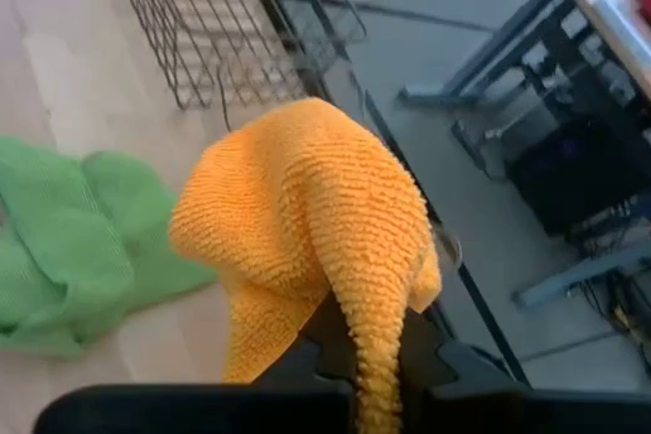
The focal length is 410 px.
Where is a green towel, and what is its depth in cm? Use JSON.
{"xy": [57, 258], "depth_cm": 27.3}
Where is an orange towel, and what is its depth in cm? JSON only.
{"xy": [297, 213], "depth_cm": 9.7}
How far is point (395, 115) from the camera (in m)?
2.17
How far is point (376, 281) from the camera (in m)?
0.08
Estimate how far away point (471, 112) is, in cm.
253.2
